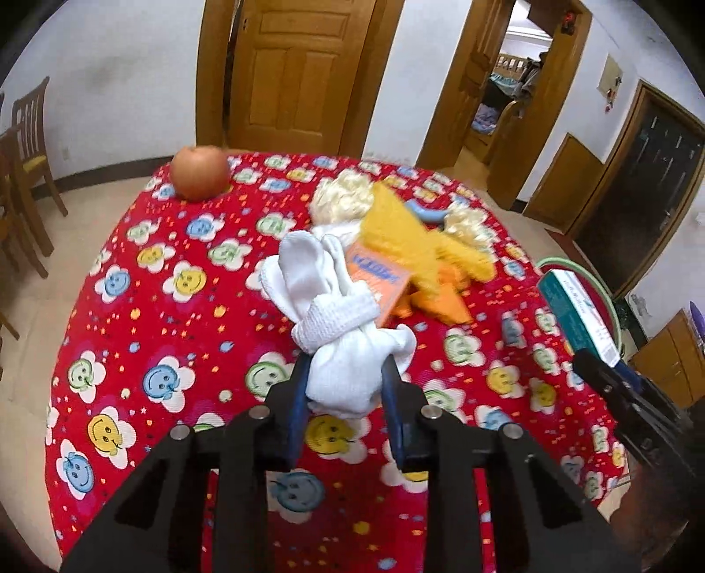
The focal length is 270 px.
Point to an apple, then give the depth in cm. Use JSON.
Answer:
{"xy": [201, 172], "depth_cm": 24.2}

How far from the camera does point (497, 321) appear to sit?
235 mm

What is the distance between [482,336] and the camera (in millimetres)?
219

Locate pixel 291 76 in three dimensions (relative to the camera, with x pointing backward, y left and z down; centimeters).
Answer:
(-122.0, 34.3, -128.8)

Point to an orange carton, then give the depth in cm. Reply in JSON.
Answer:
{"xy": [379, 278], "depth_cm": 16.6}

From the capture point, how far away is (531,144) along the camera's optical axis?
1.466 metres

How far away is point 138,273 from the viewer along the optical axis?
0.182 metres

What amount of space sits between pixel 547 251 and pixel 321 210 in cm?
210.9

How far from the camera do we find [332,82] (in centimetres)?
124.2

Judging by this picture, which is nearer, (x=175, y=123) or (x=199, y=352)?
(x=199, y=352)

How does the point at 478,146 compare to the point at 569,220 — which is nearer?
the point at 569,220

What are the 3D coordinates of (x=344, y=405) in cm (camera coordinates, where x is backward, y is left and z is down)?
(-9.3, 0.1, 4.2)

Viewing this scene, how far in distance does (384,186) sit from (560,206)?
8.726ft

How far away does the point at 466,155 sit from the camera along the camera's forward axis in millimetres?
2743

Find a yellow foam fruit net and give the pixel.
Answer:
(406,238)

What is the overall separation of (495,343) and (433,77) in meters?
1.530

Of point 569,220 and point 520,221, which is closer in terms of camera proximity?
point 520,221

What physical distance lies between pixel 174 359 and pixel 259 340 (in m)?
0.062

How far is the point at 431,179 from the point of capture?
1.425 feet

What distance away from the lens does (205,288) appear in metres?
0.193
